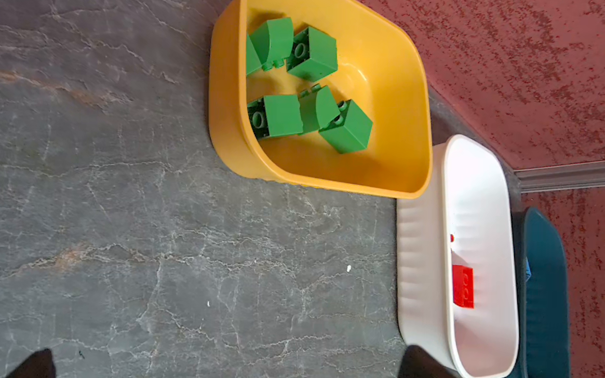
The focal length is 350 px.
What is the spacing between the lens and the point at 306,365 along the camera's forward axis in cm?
33.5

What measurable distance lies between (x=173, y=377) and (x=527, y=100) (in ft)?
2.003

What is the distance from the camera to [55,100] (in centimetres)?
19.6

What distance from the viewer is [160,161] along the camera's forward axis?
0.246 m

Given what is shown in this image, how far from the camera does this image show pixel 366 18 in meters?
0.347

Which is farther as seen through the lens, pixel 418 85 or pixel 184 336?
pixel 418 85

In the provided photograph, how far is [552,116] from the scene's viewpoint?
637mm

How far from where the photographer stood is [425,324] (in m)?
0.407

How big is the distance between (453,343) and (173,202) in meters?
0.298

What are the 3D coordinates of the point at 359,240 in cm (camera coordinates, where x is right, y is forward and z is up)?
(5.6, 40.8, -5.1)

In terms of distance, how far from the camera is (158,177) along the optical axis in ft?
0.802

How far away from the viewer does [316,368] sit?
0.343 meters

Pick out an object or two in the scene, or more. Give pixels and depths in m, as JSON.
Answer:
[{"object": "yellow tub", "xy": [395, 102], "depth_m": 0.419}]

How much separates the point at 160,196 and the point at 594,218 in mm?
791

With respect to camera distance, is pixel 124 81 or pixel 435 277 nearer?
pixel 124 81

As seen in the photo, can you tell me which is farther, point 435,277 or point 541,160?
point 541,160

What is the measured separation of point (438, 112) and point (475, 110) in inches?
4.57

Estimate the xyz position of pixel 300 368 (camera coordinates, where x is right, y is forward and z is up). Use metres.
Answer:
(-0.005, 0.330, -0.149)
